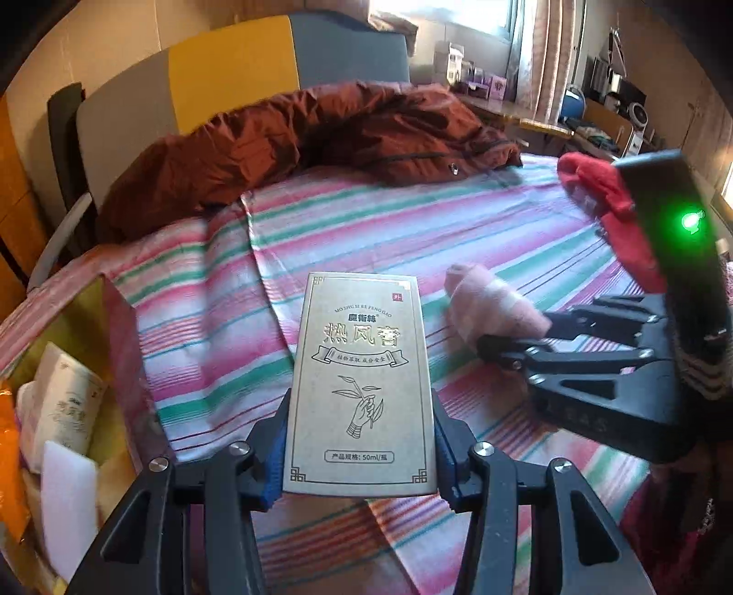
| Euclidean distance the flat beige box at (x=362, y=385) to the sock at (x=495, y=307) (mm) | 104 |
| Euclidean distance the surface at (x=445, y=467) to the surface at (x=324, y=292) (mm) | 86 |
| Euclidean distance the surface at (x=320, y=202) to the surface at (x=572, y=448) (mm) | 329 |
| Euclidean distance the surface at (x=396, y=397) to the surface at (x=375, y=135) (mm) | 336 |
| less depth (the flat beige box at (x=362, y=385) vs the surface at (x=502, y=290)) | flat beige box at (x=362, y=385) |
